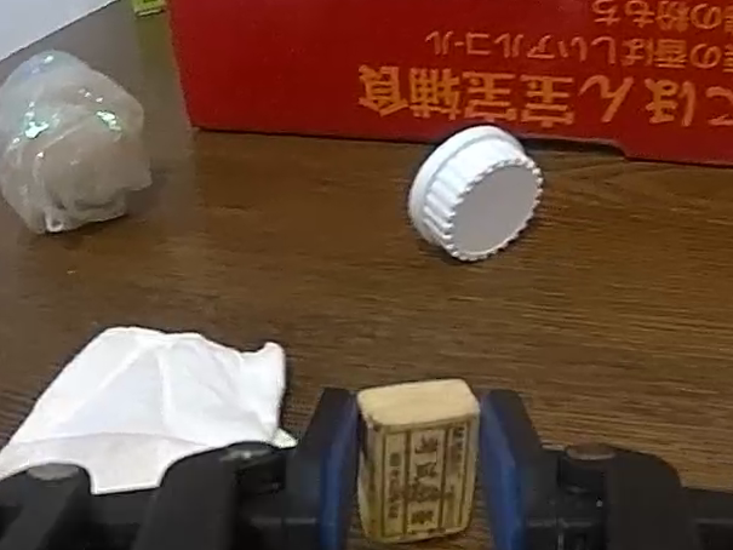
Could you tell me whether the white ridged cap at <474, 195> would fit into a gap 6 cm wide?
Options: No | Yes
Yes
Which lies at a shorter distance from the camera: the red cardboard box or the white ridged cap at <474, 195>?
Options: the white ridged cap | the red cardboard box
the white ridged cap
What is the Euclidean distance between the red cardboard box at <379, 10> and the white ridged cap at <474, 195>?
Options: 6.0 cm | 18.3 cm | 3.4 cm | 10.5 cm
10.5 cm
